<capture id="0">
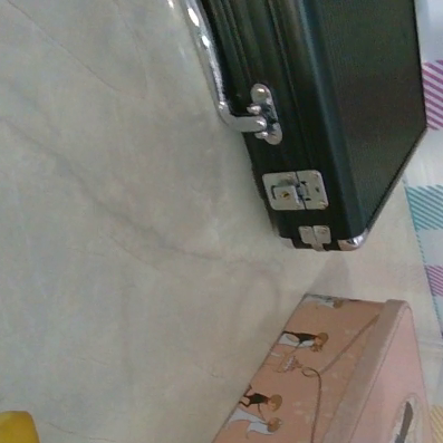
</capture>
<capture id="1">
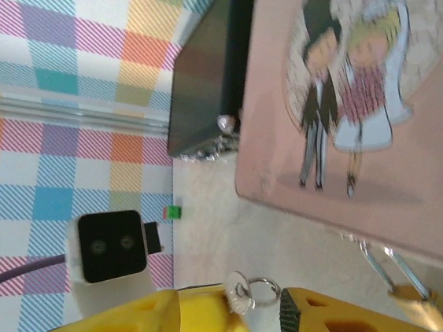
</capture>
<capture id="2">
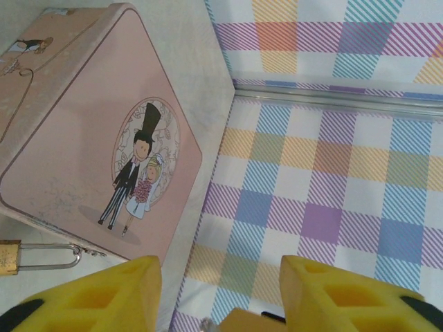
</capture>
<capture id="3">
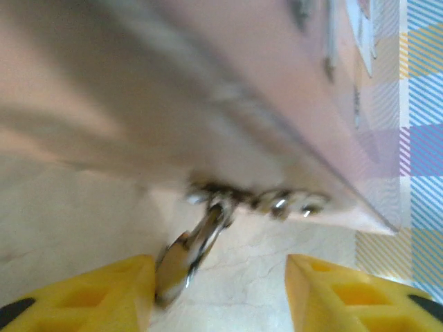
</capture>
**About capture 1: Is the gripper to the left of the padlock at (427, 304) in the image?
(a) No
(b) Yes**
b

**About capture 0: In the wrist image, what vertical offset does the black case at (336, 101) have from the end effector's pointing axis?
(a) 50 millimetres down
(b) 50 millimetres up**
b

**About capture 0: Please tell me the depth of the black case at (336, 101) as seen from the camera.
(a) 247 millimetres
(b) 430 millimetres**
a

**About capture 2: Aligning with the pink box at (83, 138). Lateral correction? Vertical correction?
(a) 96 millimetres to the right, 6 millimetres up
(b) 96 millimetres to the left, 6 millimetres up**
b

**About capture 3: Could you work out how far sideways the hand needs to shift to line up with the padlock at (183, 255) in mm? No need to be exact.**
14 millimetres to the left

